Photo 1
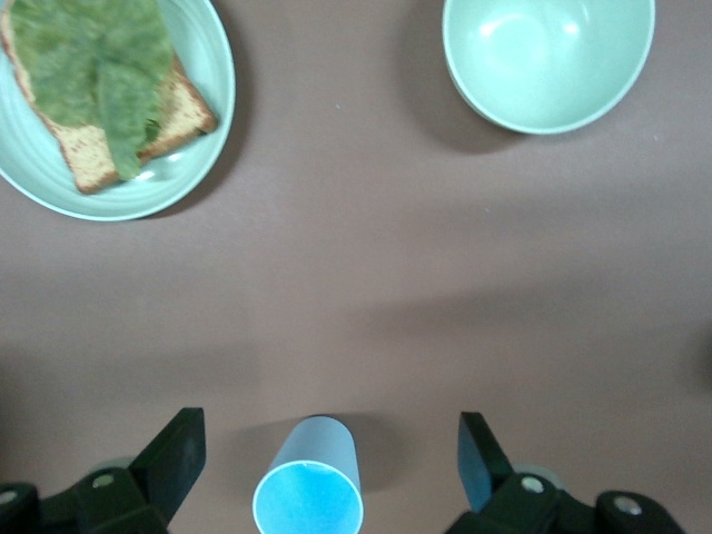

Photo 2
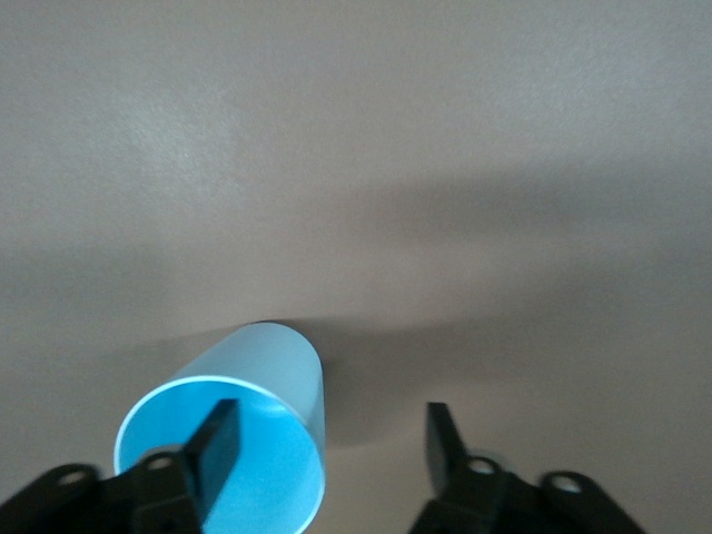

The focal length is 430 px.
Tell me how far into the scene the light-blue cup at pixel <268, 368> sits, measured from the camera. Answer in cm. 16.4 cm
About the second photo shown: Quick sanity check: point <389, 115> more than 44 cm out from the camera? Nope
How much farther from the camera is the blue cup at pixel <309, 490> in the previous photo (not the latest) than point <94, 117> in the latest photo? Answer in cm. 15.6 cm
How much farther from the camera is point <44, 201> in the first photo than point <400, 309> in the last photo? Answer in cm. 9.2 cm
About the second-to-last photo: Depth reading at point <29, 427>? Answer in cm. 37.4 cm
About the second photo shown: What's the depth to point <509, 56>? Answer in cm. 20.1 cm
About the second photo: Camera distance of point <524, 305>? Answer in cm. 22.9 cm
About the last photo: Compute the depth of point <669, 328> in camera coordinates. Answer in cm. 23.3 cm
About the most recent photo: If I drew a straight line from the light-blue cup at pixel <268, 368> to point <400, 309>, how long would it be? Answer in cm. 8.7 cm
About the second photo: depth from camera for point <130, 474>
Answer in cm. 11.3 cm
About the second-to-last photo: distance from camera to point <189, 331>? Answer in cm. 36.1 cm
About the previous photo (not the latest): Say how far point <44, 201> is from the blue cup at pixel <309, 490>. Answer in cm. 30.8 cm
